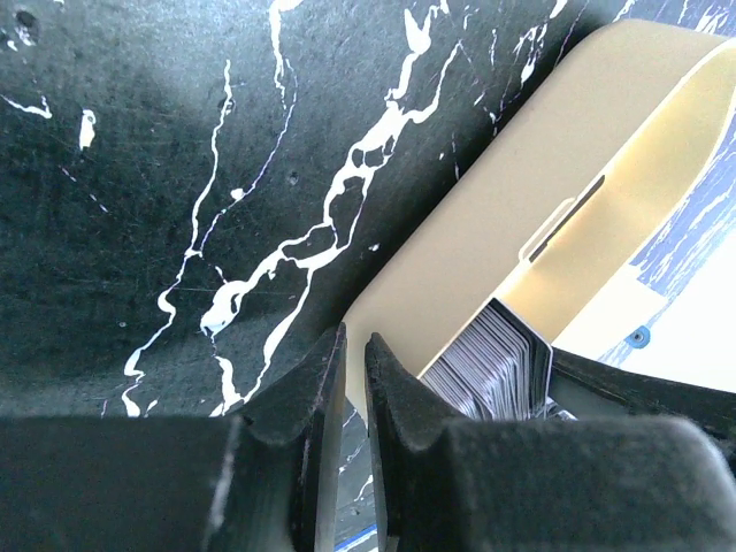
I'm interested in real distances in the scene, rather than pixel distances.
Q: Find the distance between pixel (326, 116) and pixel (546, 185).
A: 71 mm
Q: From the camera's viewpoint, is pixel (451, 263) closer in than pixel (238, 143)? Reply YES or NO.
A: NO
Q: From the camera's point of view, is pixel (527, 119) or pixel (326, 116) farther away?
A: pixel (527, 119)
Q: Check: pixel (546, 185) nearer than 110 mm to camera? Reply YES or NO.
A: NO
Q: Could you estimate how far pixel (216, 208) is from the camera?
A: 115 mm
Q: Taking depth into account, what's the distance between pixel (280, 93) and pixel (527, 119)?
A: 89 mm
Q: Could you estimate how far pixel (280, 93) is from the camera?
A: 107 mm
